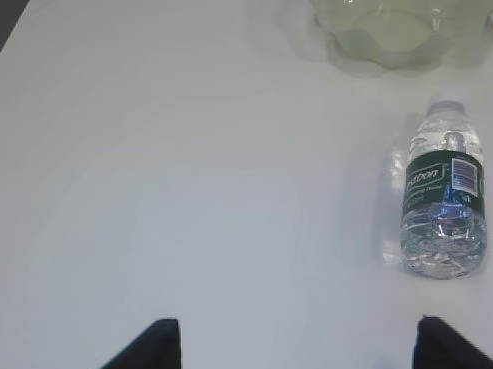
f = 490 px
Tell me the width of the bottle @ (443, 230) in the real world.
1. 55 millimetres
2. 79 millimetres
1.
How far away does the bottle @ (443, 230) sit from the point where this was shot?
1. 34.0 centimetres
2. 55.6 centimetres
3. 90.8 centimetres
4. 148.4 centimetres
1.
